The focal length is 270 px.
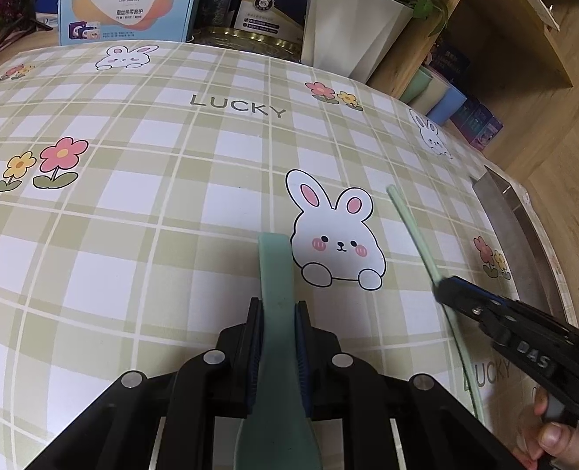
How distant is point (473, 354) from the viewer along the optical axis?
0.162 meters

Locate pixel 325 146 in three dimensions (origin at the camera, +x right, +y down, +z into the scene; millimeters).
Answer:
(33, -80, 235)

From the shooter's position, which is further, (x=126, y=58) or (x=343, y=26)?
(x=343, y=26)

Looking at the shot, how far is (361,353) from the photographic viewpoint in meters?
0.135

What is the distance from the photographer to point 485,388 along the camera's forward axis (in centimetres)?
14.8

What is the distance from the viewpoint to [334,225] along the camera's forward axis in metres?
0.182

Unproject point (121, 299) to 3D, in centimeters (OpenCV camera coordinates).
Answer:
(-7.9, 3.1, 10.8)

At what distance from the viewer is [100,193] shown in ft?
0.435

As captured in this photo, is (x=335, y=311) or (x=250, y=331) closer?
(x=250, y=331)

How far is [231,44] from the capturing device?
1.315 ft

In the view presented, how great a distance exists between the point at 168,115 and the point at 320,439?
0.246 m

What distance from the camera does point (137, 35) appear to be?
1.029 ft

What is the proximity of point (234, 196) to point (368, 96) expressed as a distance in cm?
29.5

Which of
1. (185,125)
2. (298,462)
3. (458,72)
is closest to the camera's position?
(298,462)

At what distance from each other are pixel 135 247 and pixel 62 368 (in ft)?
0.246

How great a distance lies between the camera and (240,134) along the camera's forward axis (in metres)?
0.204

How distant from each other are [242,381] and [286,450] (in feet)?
0.121

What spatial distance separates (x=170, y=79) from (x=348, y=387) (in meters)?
0.294

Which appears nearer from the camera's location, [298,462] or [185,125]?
[298,462]

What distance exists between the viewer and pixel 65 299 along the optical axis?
95 millimetres

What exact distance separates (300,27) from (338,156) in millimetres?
483

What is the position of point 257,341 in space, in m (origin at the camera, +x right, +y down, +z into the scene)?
(-0.011, 0.039, 0.092)

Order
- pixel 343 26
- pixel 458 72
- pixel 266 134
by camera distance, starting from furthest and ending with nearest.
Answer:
pixel 458 72 > pixel 343 26 > pixel 266 134
